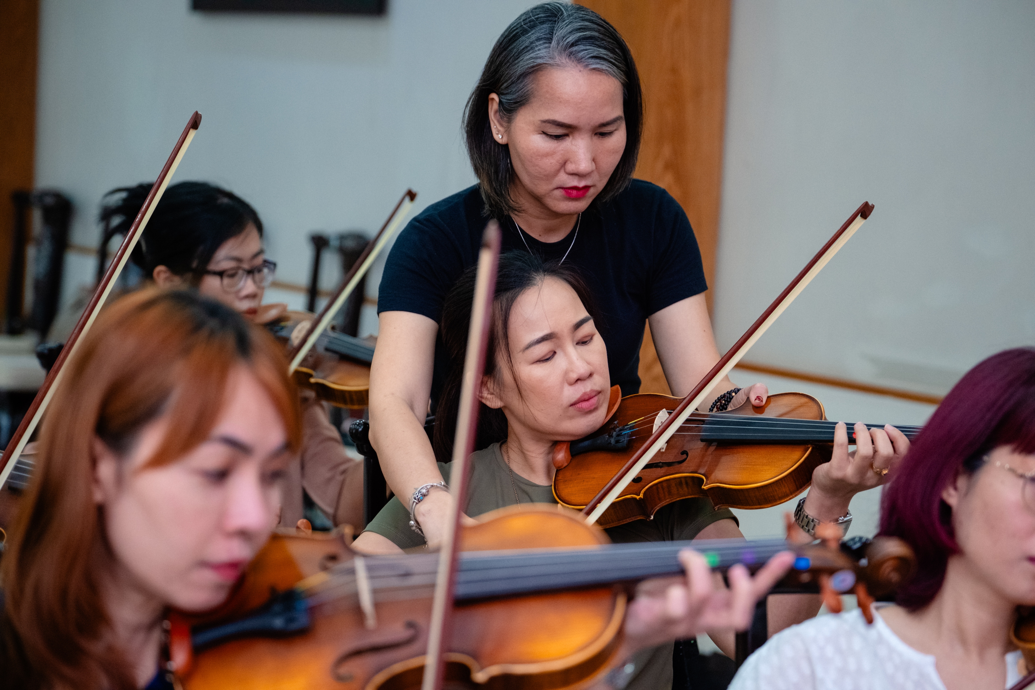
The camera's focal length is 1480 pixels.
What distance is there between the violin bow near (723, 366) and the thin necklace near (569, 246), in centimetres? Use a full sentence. The direct distance between the violin bow near (723, 366) and the thin necklace near (569, 246) works out to 31.6 cm.
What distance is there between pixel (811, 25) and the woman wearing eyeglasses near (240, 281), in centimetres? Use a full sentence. The direct distance between pixel (811, 25) and the woman wearing eyeglasses near (240, 281) works out to 109.7 cm.
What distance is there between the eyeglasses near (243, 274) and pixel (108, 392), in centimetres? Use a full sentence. The direct distance between the eyeglasses near (243, 274) and pixel (108, 392) works out to 102.9 cm.
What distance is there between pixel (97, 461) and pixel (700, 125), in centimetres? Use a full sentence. The direct distance between pixel (97, 461) and pixel (700, 125) works out to 161.9 cm.
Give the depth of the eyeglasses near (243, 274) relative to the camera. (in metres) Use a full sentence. The distance between the lens and the eyeglasses near (243, 274) is 2.371 m.
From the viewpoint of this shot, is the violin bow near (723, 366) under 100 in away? Yes
